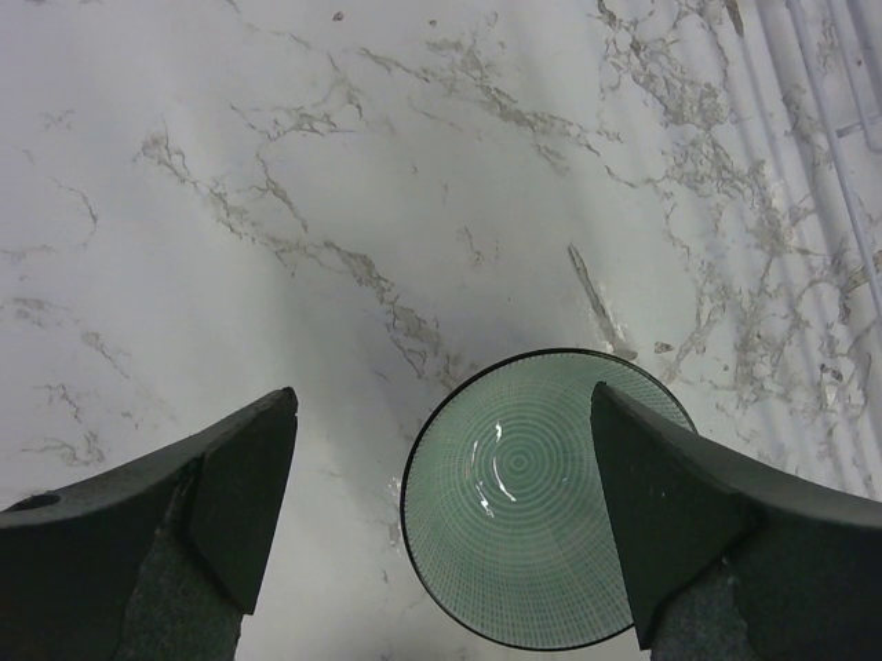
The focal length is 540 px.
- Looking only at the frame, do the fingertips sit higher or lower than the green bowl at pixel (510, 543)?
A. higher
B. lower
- A
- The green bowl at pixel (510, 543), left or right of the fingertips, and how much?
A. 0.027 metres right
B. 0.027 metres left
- A
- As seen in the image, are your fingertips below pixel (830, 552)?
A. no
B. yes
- A
